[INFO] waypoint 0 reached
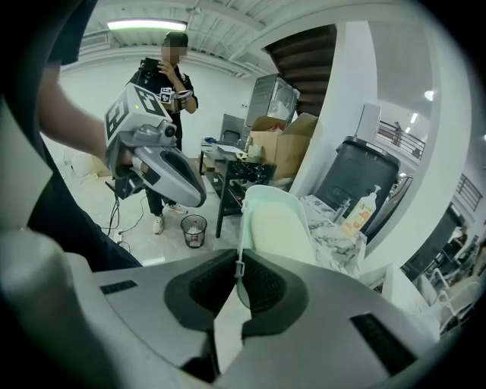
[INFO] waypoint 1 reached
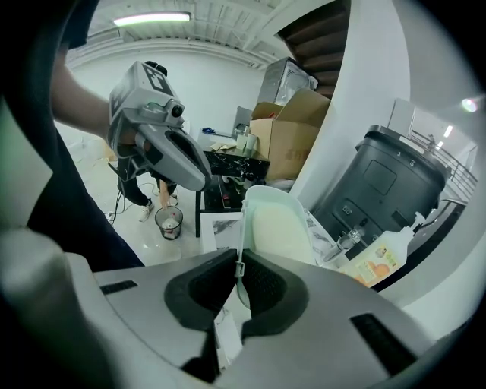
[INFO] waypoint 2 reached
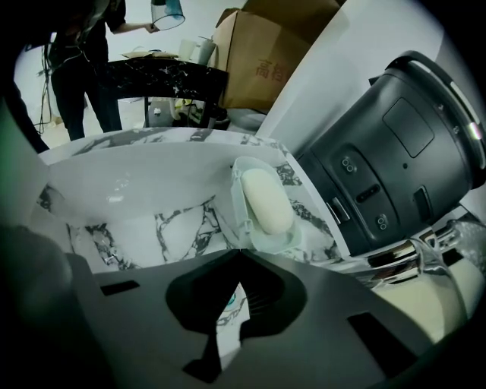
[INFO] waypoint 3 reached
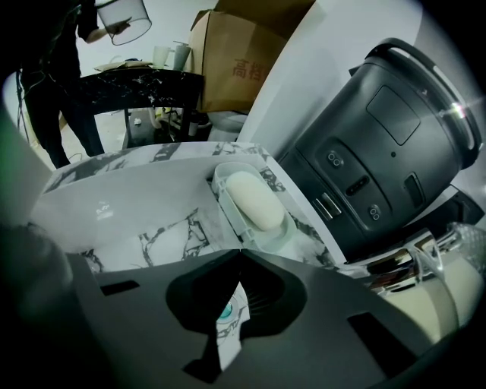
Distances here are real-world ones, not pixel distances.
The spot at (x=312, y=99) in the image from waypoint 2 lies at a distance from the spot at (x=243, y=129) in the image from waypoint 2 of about 54.5 cm.
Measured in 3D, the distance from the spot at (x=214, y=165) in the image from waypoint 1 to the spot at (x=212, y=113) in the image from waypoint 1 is 264.3 cm.
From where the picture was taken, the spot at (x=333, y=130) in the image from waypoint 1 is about 54.4 cm away.
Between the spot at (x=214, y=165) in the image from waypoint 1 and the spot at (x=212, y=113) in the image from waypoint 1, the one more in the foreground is the spot at (x=214, y=165) in the image from waypoint 1.
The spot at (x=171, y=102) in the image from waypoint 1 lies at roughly 12.1 cm from the camera.
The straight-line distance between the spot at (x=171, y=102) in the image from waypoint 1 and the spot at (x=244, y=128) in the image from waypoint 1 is 310.2 cm.
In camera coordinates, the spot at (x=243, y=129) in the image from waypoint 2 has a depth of 81.8 cm.
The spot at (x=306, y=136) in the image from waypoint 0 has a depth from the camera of 108.9 cm.
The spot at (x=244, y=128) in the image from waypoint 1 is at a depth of 279.2 cm.
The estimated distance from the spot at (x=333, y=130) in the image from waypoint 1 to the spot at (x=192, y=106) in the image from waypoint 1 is 301.2 cm.
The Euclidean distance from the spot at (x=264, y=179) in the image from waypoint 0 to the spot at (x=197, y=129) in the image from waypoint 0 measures 261.5 cm.
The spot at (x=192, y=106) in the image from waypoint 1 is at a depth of 226.9 cm.
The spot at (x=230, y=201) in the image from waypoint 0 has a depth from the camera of 123.1 cm.
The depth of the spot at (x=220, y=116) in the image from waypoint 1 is 259.6 cm.
